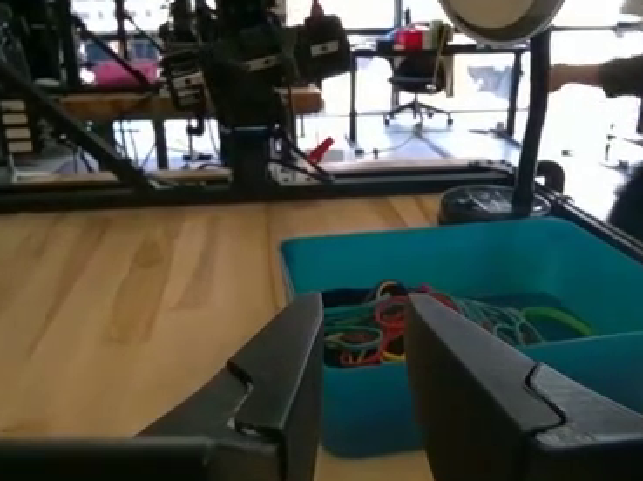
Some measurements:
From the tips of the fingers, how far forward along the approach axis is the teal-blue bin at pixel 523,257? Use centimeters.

That'd be 36.7 centimeters.

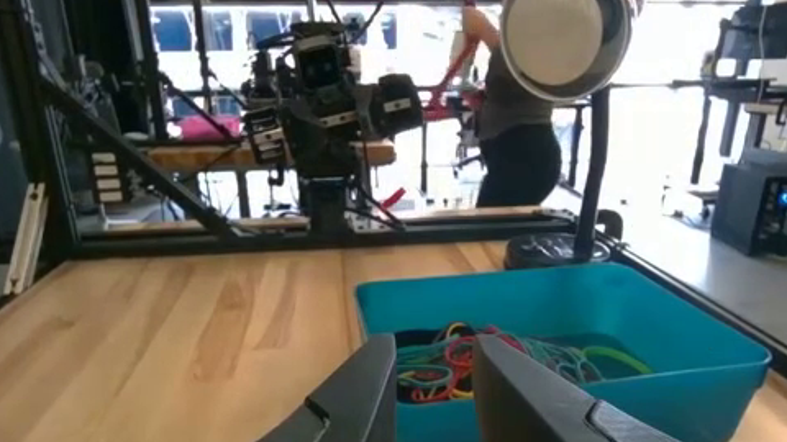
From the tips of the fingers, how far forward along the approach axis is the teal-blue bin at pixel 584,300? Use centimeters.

That'd be 36.7 centimeters.

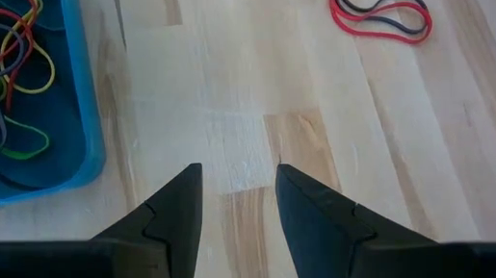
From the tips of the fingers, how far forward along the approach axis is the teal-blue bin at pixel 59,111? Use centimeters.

That'd be 10.1 centimeters.

